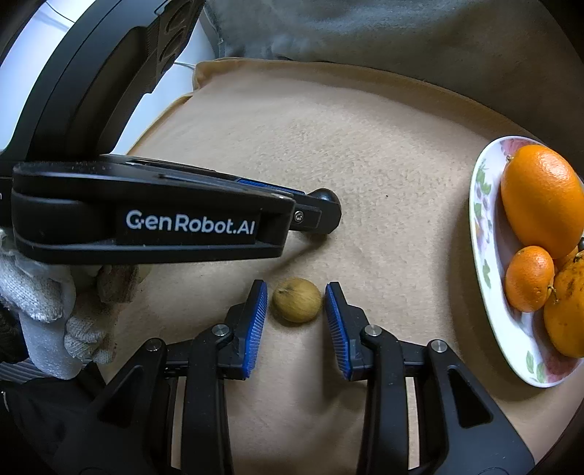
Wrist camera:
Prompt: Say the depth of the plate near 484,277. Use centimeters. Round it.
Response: Approx. 8 cm.

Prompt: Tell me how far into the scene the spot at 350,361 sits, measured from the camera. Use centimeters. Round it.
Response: Approx. 6 cm.

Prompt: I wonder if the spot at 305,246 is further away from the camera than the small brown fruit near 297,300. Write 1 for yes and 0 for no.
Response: 1

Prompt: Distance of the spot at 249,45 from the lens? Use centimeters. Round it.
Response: Approx. 26 cm.

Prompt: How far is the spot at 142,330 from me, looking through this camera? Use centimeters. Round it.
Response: Approx. 15 cm.

